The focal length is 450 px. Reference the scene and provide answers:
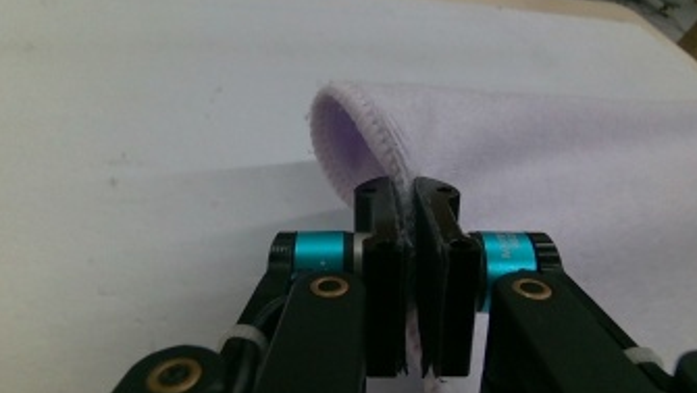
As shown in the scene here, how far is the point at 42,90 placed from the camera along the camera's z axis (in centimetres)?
16.4

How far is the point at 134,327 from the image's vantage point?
0.122 meters

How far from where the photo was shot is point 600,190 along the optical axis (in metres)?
0.203

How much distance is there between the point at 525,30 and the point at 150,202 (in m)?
0.302

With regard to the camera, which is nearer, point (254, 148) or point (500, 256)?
point (500, 256)

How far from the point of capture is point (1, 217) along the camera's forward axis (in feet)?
0.428

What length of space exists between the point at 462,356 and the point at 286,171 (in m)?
0.109

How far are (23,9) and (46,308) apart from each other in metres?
0.138

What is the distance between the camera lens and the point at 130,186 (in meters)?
0.150

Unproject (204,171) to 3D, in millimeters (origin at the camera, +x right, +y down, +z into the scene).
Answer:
(-51, -9, 163)

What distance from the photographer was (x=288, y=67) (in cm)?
21.6

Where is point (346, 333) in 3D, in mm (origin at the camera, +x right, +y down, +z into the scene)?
(0, 19, 61)

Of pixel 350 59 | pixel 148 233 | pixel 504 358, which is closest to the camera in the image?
pixel 504 358

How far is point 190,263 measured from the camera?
0.139 meters

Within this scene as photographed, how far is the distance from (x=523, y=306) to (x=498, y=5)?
34.5 cm

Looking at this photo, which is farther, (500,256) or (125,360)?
(125,360)

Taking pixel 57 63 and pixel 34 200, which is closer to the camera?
pixel 34 200

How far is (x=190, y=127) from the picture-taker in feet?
0.568

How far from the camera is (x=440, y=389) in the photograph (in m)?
0.087

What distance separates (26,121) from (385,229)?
0.137m

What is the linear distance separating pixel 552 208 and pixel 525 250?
0.120 metres

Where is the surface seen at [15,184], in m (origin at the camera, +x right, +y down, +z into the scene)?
(-0.101, -0.004, 0.138)

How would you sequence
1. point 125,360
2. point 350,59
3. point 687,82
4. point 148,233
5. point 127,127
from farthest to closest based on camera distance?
1. point 687,82
2. point 350,59
3. point 127,127
4. point 148,233
5. point 125,360
